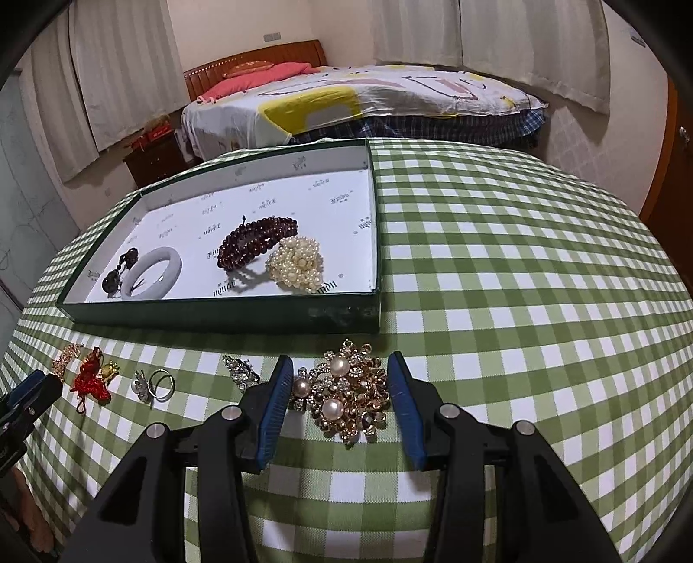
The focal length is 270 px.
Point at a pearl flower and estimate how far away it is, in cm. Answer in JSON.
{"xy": [294, 264], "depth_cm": 15.4}
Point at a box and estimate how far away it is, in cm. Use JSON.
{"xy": [321, 184], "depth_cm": 25.4}
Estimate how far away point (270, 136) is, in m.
0.425
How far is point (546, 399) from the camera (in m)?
0.099
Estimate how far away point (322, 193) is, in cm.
24.2
